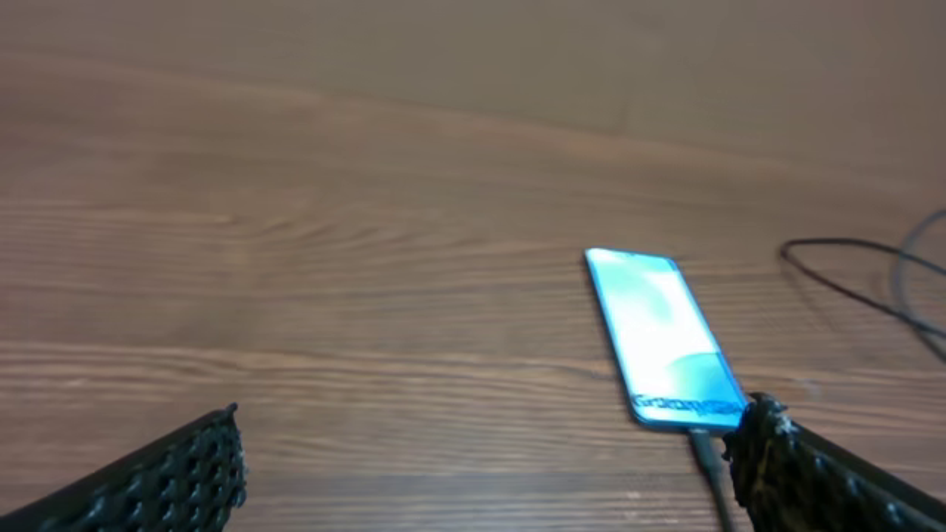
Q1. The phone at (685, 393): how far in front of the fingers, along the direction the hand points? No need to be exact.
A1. ~6 inches

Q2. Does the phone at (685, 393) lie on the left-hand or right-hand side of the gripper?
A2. right

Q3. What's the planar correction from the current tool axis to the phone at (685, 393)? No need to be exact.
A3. right 5 inches / down 5 inches

